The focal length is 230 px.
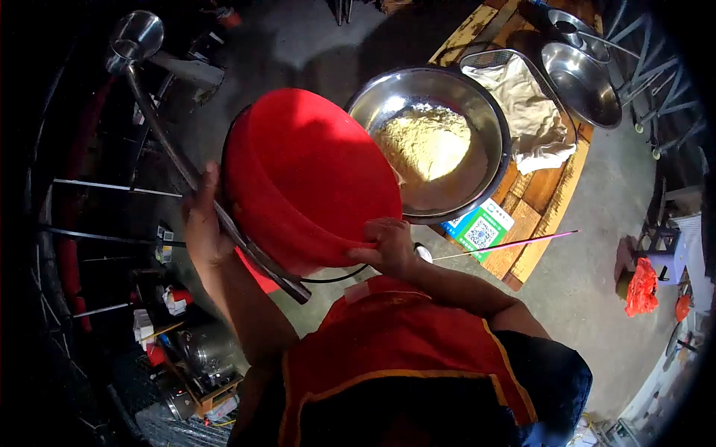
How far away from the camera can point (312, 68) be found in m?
1.57

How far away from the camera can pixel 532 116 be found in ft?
1.58

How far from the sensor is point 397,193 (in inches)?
16.43

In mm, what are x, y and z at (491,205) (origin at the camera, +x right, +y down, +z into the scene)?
(311, -54, 539)

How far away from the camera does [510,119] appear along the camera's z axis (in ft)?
1.67

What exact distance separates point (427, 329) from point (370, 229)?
0.15m

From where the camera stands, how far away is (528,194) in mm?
508

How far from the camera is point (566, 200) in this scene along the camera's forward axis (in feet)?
1.55

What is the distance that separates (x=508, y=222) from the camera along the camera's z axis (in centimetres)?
52.2

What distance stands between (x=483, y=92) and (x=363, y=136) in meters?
0.32

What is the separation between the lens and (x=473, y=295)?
312 mm

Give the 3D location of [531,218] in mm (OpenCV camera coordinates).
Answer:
(424, -23, 506)

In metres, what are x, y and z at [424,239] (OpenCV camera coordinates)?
(0.306, 0.073, 1.316)

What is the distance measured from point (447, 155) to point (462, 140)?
5.6 centimetres

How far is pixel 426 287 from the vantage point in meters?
0.32

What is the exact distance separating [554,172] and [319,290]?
1.49 m
